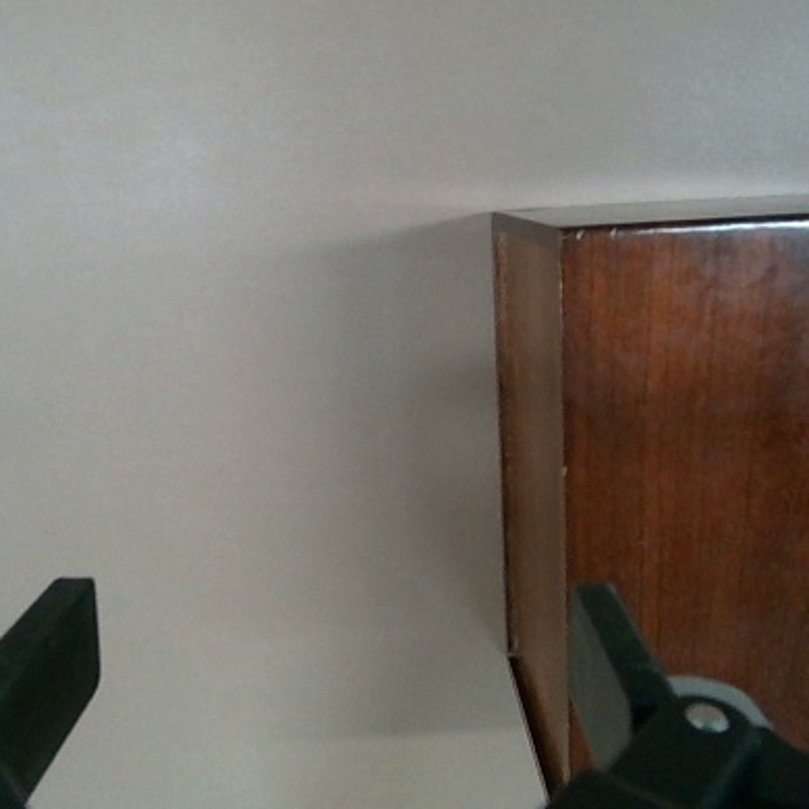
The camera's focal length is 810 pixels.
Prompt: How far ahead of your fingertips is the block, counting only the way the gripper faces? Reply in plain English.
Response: Approx. 210 mm.

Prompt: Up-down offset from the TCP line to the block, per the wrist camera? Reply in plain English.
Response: Shift 7 mm up to line up.

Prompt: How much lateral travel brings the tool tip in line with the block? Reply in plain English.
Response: Just about 191 mm right.

